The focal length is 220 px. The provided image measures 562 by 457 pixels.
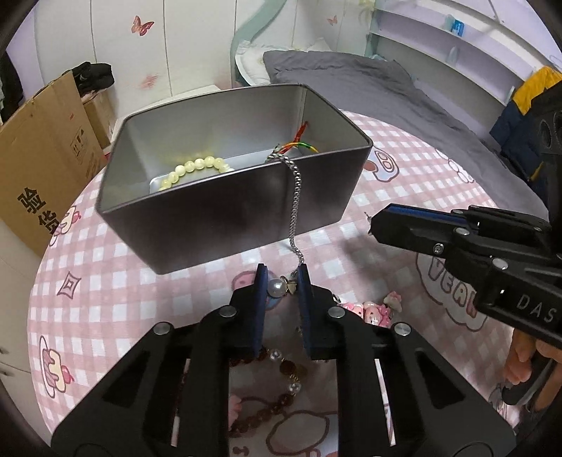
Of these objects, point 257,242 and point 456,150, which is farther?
point 456,150

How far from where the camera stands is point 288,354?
0.10 meters

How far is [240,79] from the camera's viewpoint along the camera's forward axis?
3.367 feet

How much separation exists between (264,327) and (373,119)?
28.9 centimetres

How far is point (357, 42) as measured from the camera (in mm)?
1226

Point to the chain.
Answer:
[297,197]

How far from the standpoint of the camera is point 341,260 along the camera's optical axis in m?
0.14

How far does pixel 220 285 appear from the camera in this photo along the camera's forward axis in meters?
0.12

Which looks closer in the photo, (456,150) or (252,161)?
(252,161)

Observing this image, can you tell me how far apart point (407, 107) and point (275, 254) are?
1027 mm

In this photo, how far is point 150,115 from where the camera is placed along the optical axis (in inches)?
4.78

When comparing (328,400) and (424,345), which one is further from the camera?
(328,400)

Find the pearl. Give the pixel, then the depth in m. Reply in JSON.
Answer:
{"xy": [276, 287], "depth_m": 0.122}

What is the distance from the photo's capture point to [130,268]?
0.390 ft

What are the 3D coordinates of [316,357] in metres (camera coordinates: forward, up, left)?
(0.065, -0.050, -0.012)

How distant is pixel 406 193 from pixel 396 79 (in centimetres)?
136.3

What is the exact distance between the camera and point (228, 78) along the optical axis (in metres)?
1.10

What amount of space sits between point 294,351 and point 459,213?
0.12 m

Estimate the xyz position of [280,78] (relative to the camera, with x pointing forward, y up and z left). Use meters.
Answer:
(0.865, 0.640, 0.012)
